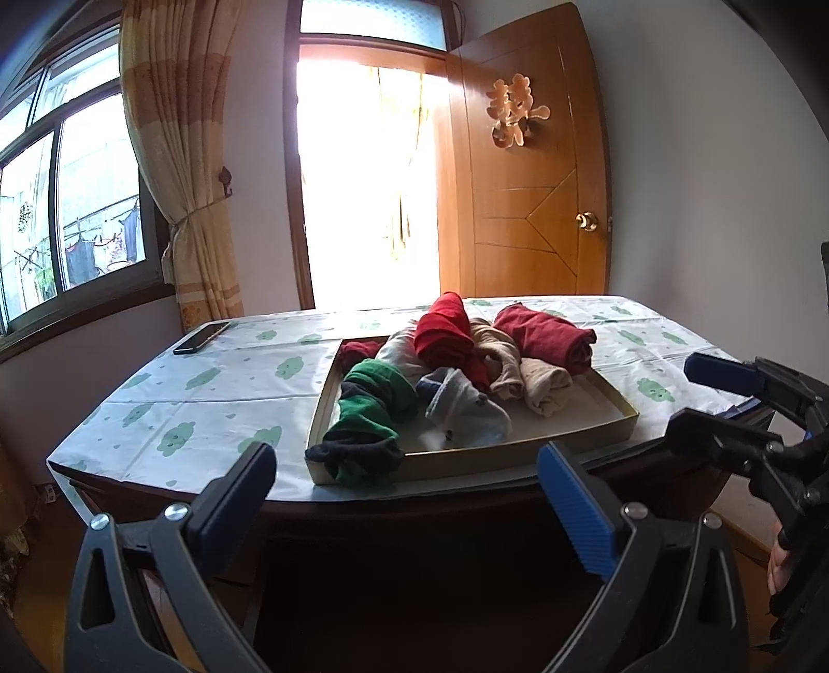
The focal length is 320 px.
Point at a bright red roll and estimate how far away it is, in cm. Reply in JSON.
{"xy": [446, 332], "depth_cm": 30.9}
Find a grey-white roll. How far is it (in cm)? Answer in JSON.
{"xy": [461, 404], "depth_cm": 25.1}
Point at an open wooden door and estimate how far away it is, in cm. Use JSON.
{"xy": [529, 181], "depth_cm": 98.5}
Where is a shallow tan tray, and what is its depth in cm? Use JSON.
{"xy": [467, 458], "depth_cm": 22.7}
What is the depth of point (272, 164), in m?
0.969
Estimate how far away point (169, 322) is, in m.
0.915
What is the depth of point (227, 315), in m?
1.010
